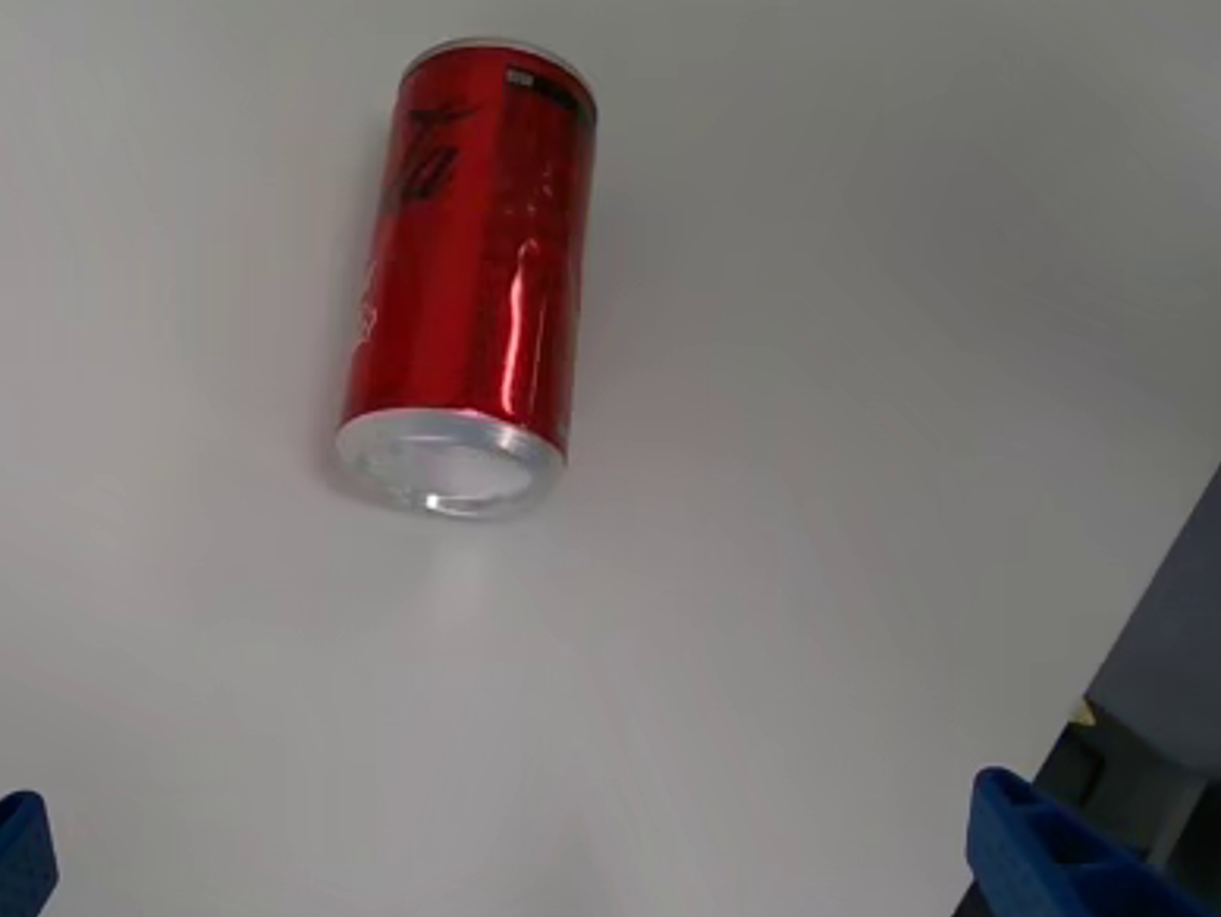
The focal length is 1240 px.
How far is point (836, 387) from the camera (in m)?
0.323
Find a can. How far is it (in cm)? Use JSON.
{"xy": [462, 368], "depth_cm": 25.8}
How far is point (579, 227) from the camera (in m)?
0.290
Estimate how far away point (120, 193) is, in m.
0.325
